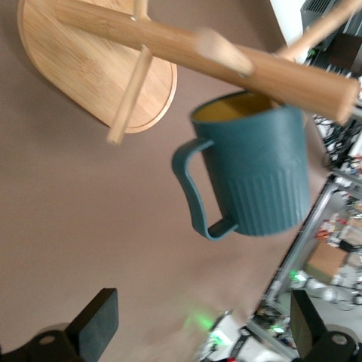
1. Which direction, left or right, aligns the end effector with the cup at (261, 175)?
Right
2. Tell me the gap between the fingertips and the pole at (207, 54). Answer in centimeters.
Around 13.1cm
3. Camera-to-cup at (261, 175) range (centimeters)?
Around 19.4cm
